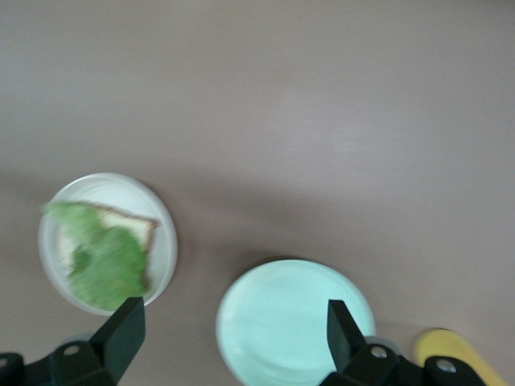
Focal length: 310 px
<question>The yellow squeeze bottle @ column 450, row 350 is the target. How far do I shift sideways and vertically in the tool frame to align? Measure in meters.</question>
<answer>It's 0.238 m right and 0.147 m down.</answer>
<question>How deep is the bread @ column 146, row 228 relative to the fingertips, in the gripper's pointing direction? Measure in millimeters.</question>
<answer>About 261 mm.</answer>
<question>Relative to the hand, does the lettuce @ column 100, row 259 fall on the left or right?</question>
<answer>I'd say left.</answer>
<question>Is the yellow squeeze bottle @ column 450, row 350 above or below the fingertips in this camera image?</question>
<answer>In the camera image, the yellow squeeze bottle @ column 450, row 350 is below the fingertips.</answer>
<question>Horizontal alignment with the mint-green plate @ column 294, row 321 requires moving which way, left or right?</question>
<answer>Right for the mint-green plate @ column 294, row 321.</answer>
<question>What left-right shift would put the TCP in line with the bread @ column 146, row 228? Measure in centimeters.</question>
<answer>Probably 14.1 cm left.</answer>
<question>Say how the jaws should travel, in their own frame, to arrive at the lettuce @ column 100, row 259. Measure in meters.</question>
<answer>It's 0.201 m left, 0.058 m down and 0.252 m forward.</answer>
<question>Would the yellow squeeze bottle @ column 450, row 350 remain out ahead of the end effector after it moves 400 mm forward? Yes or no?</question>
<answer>No</answer>
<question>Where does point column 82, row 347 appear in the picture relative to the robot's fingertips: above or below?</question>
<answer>In the picture, point column 82, row 347 is below the robot's fingertips.</answer>
